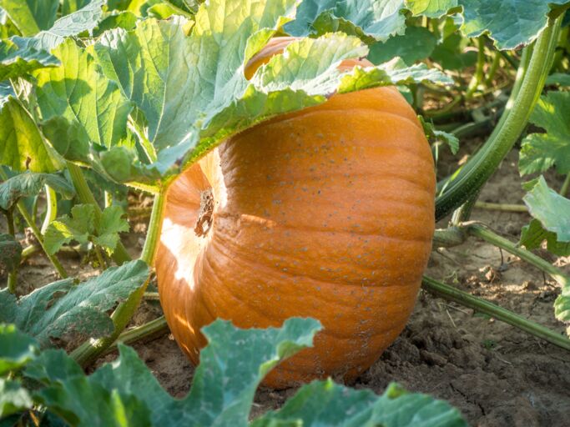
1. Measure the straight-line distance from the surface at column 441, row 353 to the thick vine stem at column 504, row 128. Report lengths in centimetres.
27.8 cm.
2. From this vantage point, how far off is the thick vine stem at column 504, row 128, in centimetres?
140.7 cm.
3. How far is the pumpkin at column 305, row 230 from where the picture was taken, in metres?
1.182 m.
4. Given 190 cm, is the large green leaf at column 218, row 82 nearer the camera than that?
Yes.
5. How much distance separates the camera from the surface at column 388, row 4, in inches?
54.1 in.
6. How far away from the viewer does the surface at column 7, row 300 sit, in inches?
45.7 in.
